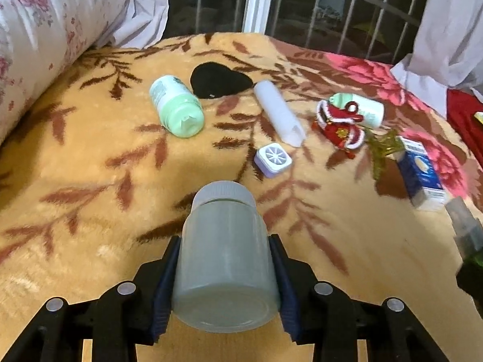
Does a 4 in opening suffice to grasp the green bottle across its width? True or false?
True
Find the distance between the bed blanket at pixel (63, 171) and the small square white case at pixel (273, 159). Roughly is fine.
Going straight from the bed blanket to the small square white case covers 9 in.
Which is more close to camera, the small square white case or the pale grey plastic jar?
Comparing the small square white case with the pale grey plastic jar, the nearer to the camera is the pale grey plastic jar.
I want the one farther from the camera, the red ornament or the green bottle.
As for the red ornament and the green bottle, the farther away is the red ornament.
